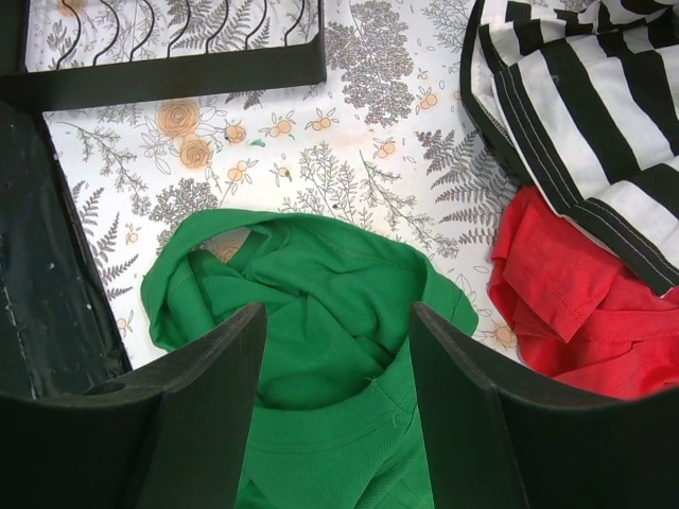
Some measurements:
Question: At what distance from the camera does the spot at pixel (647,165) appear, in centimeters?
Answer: Around 26.0 centimeters.

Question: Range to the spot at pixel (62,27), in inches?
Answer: Around 15.5 inches.

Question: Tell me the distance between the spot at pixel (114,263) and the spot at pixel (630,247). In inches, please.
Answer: Around 15.0 inches.

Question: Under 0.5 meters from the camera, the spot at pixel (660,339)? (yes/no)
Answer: Yes.

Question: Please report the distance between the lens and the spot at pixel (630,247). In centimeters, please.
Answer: Around 24.9 centimeters.

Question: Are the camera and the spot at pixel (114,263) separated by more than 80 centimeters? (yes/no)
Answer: No.

